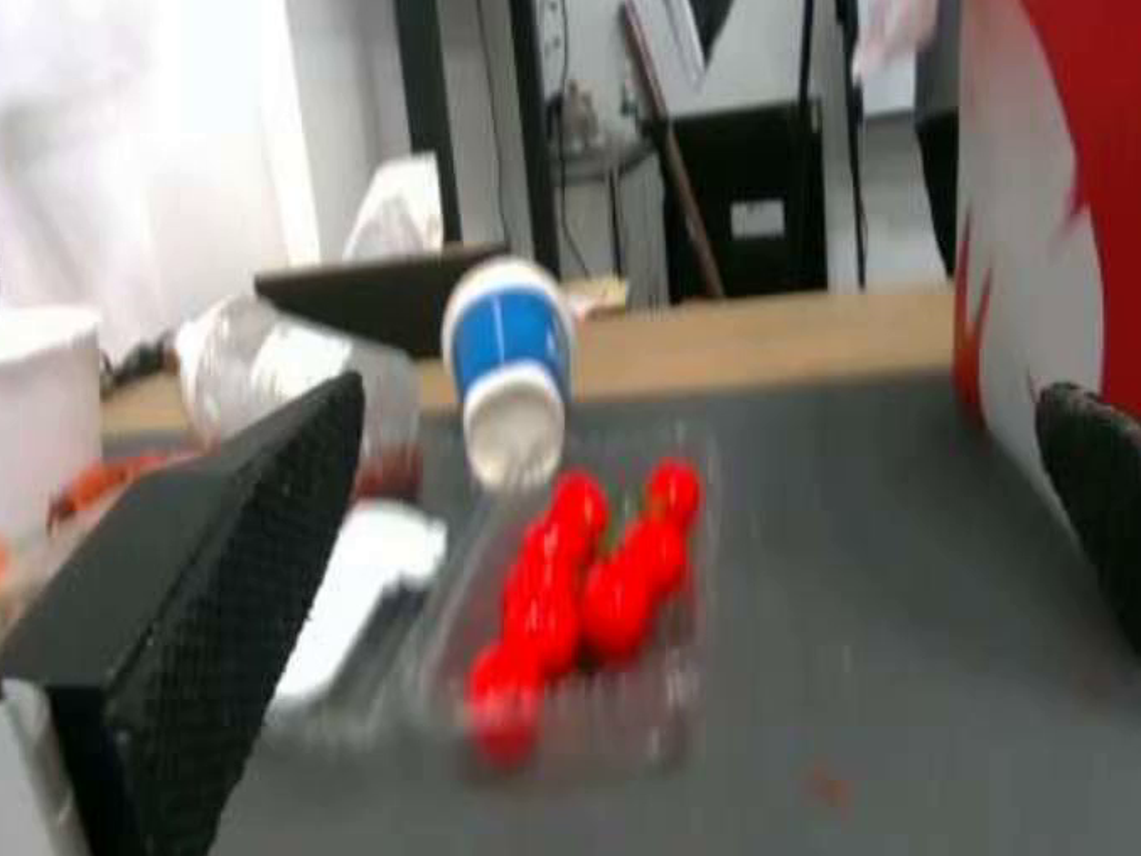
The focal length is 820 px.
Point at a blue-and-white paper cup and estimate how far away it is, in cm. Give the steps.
Pixel: (509, 322)
Edges: (450, 373), (570, 373)
Size in pixels = 570 − 450 = 120 px
Physical size ≈ 7.6 cm
Distance from the camera = focal length × physical size ÷ size in pixels = 820 × 7.6 ÷ 120 = 51.9 cm
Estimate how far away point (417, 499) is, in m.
0.47
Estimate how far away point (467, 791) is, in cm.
27.4
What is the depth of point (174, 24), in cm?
86.3
